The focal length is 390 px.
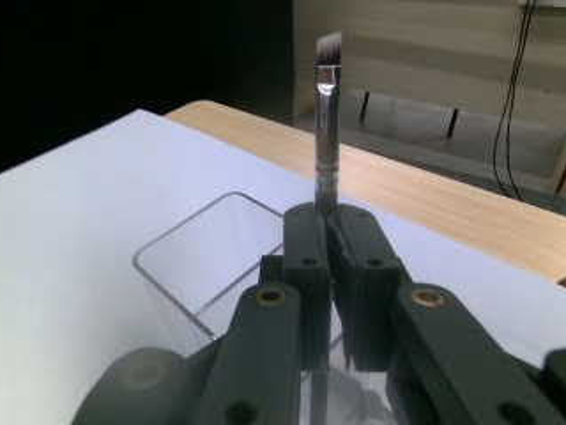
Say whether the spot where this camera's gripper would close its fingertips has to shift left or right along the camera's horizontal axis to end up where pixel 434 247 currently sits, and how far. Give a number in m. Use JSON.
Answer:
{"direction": "right", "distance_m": 0.101}

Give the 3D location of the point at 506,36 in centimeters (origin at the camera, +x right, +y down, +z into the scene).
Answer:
(65.8, -51.8, 110.6)

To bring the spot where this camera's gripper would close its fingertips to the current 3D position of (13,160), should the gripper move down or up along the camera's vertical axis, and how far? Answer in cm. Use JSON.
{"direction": "up", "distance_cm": 10.2}

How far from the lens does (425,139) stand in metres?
1.704

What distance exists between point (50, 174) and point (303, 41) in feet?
4.455

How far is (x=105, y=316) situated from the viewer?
0.882ft

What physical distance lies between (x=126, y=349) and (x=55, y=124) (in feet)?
2.147

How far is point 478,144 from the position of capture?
5.291 feet

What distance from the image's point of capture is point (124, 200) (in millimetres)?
372

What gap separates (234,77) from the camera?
1085 millimetres

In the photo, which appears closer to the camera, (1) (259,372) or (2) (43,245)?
(1) (259,372)

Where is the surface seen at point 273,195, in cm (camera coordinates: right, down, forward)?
(-0.9, -1.5, 35.2)

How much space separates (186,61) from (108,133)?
0.521 m

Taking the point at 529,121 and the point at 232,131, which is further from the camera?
the point at 529,121

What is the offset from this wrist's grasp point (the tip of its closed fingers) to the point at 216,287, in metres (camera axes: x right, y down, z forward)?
(-0.045, 0.033, 0.088)

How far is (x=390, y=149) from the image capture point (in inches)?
66.08

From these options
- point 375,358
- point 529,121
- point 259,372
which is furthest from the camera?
point 529,121

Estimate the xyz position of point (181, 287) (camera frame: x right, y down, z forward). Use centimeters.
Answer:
(-4.9, 3.6, 18.5)

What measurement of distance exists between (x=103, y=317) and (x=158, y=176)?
172 millimetres

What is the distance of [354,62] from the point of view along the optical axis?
1480 mm

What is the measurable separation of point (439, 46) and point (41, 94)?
3.756 feet

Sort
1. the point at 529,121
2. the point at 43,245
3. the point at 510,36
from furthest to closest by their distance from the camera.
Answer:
the point at 529,121 > the point at 510,36 > the point at 43,245

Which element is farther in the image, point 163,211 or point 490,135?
point 490,135

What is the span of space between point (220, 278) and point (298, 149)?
277 millimetres

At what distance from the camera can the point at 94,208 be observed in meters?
0.369

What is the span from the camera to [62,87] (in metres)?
0.732

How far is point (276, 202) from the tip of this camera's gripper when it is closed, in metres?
0.232
